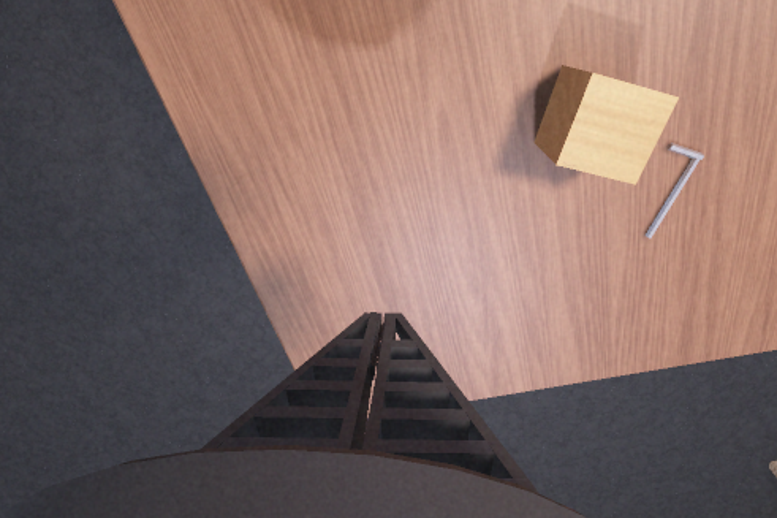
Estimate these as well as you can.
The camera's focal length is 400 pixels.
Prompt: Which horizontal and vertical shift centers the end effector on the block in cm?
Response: It needs 6.8 centimeters to the right and 3.3 centimeters up.

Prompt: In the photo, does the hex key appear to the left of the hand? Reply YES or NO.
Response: NO

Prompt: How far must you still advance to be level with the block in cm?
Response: About 5.9 centimeters.

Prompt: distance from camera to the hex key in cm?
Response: It's 17.6 centimeters away.

